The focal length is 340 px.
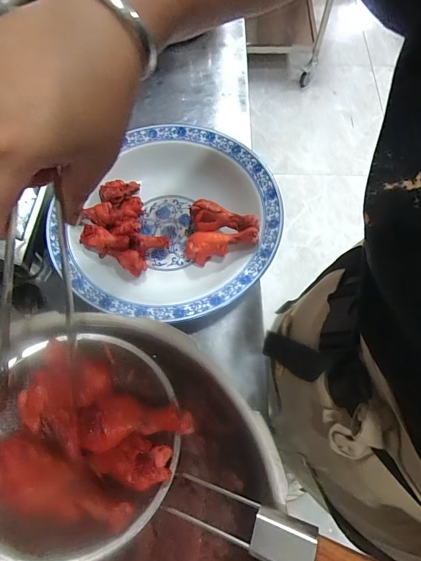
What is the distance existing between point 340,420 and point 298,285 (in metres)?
1.21

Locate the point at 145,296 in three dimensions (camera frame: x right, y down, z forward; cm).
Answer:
(-9.5, 2.3, 49.8)

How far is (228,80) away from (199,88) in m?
0.07

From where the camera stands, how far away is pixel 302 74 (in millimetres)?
2044

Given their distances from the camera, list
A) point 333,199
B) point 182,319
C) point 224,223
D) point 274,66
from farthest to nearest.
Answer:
point 274,66, point 333,199, point 224,223, point 182,319

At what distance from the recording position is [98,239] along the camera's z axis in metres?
0.51

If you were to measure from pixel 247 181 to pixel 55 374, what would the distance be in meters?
0.40

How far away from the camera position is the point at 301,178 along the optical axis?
1.67m

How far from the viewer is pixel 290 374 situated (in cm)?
35.0

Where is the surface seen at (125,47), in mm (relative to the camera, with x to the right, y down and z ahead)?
(-43, -117, 172)

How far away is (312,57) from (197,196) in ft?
6.33

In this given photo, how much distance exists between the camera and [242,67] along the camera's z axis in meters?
0.75

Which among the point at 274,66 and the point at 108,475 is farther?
the point at 274,66

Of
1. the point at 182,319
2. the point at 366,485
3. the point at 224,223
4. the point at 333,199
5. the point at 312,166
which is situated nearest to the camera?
the point at 366,485

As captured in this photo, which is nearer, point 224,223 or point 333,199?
point 224,223

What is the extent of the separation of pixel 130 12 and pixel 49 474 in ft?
0.99

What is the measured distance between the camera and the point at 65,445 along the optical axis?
0.935ft

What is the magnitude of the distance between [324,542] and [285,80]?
227.8 cm

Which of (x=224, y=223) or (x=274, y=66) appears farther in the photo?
(x=274, y=66)

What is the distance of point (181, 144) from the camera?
1.908 ft

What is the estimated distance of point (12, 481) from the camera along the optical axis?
0.820ft

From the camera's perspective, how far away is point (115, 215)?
0.54 metres

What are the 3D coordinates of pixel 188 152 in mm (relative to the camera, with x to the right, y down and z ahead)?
(-37, -217, 583)
